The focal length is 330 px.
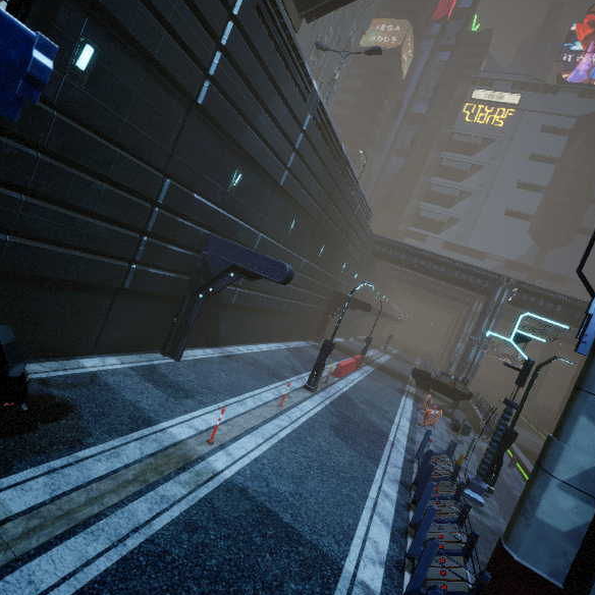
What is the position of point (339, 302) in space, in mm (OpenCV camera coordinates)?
(3638, 357, 28372)

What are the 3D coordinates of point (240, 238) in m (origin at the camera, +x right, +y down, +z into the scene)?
(-2.46, -2.55, 13.97)

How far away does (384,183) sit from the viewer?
2780 inches

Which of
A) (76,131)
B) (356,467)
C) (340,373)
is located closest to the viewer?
(76,131)

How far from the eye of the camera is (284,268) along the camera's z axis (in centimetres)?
1078

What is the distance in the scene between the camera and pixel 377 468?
35.1 feet

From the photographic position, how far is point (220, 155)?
11.3 metres

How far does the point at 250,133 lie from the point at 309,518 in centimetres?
1199

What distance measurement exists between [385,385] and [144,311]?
17.8 meters

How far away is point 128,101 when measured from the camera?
7.97 meters

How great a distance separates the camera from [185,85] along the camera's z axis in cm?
890

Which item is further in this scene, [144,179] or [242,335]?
[242,335]

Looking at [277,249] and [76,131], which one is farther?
[277,249]

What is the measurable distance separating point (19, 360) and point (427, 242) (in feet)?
245

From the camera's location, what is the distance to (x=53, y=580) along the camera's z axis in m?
4.14

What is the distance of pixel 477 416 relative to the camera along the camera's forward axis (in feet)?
73.5

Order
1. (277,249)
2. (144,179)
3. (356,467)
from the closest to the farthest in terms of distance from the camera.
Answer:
(144,179) → (356,467) → (277,249)

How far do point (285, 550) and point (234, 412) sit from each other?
188 inches

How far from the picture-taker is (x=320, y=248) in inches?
903

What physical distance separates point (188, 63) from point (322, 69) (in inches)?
1568

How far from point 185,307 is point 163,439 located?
552 cm

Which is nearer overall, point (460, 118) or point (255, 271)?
point (255, 271)

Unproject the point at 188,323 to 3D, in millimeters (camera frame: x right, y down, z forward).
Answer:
(-4092, 960, 12229)
